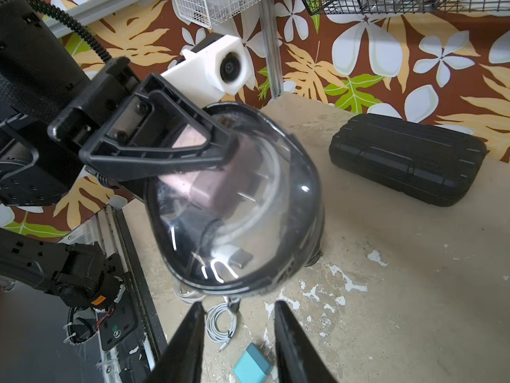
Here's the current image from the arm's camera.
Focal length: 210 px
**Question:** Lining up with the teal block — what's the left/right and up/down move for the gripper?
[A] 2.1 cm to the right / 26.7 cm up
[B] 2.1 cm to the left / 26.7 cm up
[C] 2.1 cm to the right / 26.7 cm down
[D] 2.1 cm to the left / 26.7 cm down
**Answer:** C

